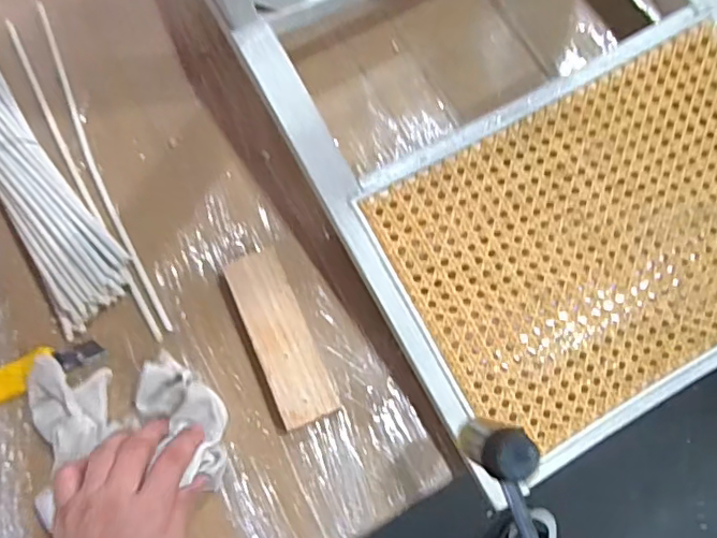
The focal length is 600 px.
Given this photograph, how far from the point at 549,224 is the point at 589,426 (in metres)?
0.18

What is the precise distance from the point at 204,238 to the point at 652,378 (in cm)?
44.3

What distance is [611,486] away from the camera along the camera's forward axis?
1.19 metres

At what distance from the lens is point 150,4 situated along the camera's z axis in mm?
680

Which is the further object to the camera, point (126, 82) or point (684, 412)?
point (684, 412)

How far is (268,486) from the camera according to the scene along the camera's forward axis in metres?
0.53

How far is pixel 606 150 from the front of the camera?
1.822ft

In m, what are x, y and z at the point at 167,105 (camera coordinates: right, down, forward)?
(-0.196, -0.168, 0.643)

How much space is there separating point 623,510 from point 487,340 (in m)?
0.91

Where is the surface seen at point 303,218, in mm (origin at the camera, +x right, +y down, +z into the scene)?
(-54, -49, 602)

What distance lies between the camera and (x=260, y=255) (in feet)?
1.87

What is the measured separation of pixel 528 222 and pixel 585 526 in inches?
35.05

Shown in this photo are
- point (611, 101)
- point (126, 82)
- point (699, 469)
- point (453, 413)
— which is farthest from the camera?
point (699, 469)

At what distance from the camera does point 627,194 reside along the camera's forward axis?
0.55m

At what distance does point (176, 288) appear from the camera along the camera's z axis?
58.2 cm

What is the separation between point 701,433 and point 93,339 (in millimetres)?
1184

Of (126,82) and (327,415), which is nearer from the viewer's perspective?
(327,415)

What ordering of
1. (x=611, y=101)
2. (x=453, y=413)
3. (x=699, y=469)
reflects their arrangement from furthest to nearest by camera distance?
(x=699, y=469)
(x=611, y=101)
(x=453, y=413)

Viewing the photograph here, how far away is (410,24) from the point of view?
0.67 metres

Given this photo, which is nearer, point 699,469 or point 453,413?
point 453,413

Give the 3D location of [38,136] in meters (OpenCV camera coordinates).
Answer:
(-0.314, -0.129, 0.614)

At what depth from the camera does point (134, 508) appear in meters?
0.45

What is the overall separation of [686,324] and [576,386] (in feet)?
0.40
